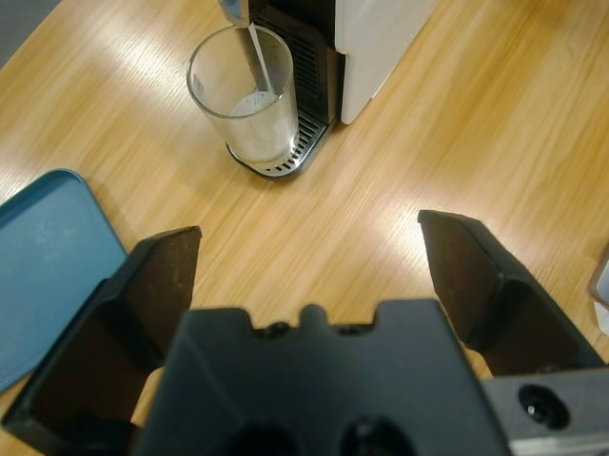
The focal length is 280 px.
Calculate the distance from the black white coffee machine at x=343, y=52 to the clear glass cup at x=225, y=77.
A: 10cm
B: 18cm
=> A
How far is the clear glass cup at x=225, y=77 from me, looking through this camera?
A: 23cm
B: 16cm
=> A
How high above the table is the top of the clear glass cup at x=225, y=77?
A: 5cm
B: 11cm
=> B
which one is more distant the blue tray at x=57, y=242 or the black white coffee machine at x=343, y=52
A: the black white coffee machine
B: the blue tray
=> B
